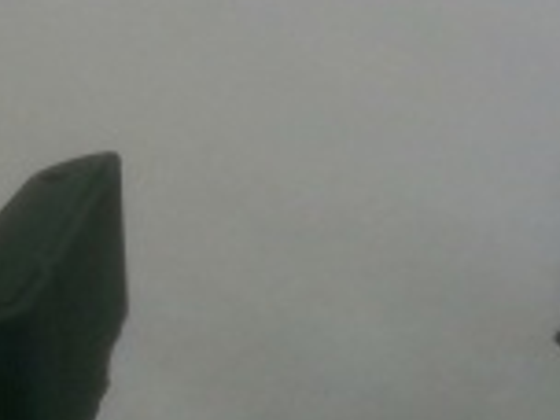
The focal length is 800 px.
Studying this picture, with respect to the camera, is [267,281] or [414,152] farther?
[414,152]

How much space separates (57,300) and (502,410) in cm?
11.1

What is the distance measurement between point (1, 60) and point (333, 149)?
10.0cm

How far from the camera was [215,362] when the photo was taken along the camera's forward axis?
16.8 cm

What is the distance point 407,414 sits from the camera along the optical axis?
0.527 ft

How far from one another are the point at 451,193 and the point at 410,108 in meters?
0.031

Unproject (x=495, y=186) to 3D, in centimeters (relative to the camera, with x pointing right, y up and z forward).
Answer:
(5.3, 0.6, 19.8)

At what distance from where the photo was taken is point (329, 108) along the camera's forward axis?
0.216 m

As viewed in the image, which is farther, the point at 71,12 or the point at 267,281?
the point at 71,12

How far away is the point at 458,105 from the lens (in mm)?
216

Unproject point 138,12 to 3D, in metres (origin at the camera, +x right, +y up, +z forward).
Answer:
(-0.043, 0.061, 0.242)

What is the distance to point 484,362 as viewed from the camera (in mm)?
168

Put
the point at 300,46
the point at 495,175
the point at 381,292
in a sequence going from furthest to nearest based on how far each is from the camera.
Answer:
1. the point at 300,46
2. the point at 495,175
3. the point at 381,292

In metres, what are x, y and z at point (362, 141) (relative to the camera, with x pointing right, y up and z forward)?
(0.022, 0.018, 0.208)

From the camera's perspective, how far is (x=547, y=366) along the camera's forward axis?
167 mm

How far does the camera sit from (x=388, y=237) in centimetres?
18.8

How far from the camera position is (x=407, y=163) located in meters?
0.203

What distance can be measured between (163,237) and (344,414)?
5.9cm

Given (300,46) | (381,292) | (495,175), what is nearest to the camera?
(381,292)

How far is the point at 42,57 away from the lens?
0.751 ft

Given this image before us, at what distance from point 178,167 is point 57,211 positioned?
0.117 metres

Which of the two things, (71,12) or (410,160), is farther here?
(71,12)

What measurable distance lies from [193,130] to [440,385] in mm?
91
